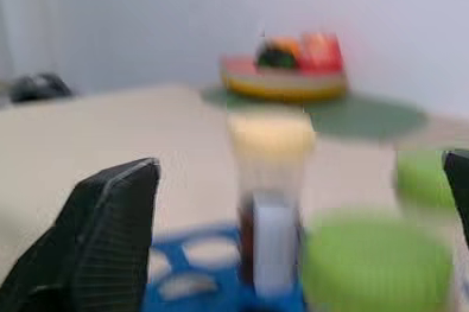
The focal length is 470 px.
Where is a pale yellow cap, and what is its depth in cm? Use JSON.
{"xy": [262, 133], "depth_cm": 17.5}
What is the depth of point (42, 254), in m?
0.065
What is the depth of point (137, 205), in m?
0.088
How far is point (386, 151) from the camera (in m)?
0.499
